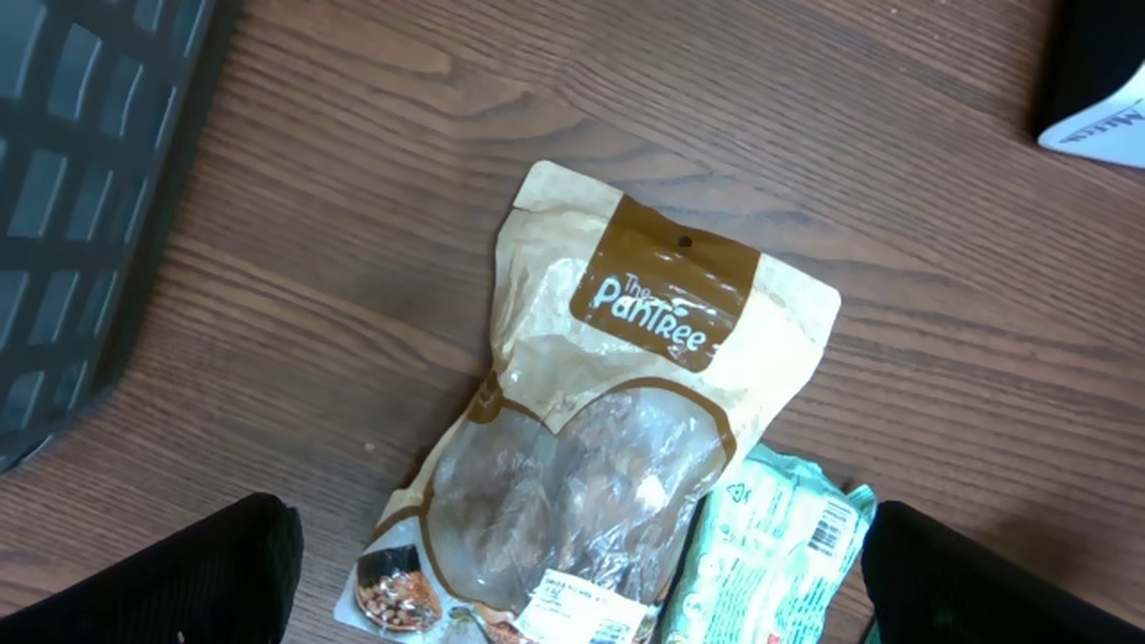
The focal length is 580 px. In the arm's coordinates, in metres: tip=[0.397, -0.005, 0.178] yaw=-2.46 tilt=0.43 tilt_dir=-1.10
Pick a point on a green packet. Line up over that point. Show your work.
Green packet: pixel (780, 530)
Spot straight below the gripper: (538, 391)
Error right in the image: about 0.114 m
Error up in the image: about -0.068 m
Image right, in the arm's axes = (cos(yaw), sin(yaw)) = (cos(-2.46), sin(-2.46)) = (-0.777, -0.630)
Image up, in the arm's axes = (-sin(yaw), cos(yaw)) = (0.630, -0.777)
Move = error right * image right + error up * image up = 0.114 * (-0.777, -0.630) + (-0.068) * (0.630, -0.777) = (-0.131, -0.019) m
Goal = tip + move = (0.397, -0.005) + (-0.131, -0.019) = (0.266, -0.024) m
Distance to move = sqrt((-0.131)^2 + (-0.019)^2) = 0.132 m
Lined up before the move (within 0.02 m)? 0.132 >= 0.02, so no
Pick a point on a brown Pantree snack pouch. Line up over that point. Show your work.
Brown Pantree snack pouch: pixel (662, 330)
Spot straight below the gripper: (538, 391)
Error right in the image: about 0.054 m
Error up in the image: about 0.026 m
Image right, in the arm's axes = (cos(yaw), sin(yaw)) = (cos(-2.46), sin(-2.46)) = (-0.777, -0.630)
Image up, in the arm's axes = (-sin(yaw), cos(yaw)) = (0.630, -0.777)
Move = error right * image right + error up * image up = 0.054 * (-0.777, -0.630) + 0.026 * (0.630, -0.777) = (-0.026, -0.054) m
Goal = tip + move = (0.397, -0.005) + (-0.026, -0.054) = (0.371, -0.059) m
Distance to move = sqrt((-0.026)^2 + (-0.054)^2) = 0.060 m
Lined up before the move (within 0.02 m)? 0.060 >= 0.02, so no
